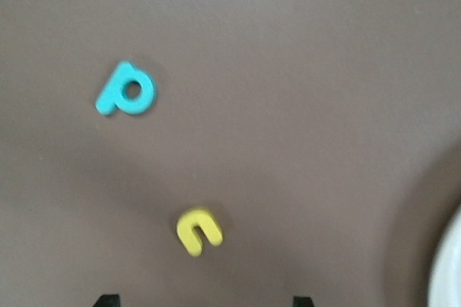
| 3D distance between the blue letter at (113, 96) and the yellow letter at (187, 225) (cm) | 8.5 |
